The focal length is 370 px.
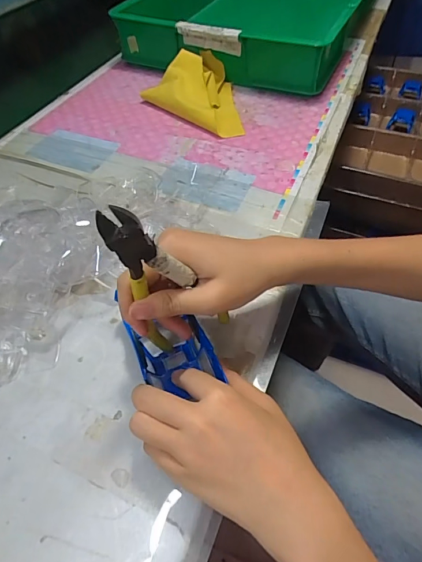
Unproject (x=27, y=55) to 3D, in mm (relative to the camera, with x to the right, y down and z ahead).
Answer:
(-571, -706, 1148)

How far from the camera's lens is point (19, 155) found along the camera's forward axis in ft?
1.58

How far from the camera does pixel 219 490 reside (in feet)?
0.69

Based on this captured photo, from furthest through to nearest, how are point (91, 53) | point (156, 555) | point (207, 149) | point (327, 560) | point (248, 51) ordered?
point (91, 53), point (248, 51), point (207, 149), point (156, 555), point (327, 560)

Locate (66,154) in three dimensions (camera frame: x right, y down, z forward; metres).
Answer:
(-0.186, -0.164, 0.480)

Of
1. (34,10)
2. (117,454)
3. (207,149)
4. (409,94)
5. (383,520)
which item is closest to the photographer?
(117,454)

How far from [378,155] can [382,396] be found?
63.7cm

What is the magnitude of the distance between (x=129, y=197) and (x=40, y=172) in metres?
0.14

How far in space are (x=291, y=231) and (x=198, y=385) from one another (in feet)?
0.69

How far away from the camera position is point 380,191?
2.215 ft

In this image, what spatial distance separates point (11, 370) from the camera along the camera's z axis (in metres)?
0.31

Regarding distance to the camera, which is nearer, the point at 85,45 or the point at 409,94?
the point at 409,94

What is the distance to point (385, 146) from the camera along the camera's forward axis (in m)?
0.75

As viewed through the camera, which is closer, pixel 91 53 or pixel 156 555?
pixel 156 555

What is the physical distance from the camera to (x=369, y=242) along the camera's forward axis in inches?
12.15

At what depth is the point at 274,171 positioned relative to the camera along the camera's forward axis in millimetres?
447

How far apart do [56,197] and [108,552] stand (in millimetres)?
336

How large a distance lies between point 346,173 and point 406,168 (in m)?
0.20

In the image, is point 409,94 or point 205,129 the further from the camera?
point 409,94

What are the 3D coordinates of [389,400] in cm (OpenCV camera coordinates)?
(48.1, 31.9, 100.4)

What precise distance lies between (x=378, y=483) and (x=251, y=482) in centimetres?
28.3

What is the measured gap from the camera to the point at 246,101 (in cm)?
55.5

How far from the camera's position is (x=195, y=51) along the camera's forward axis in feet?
1.82
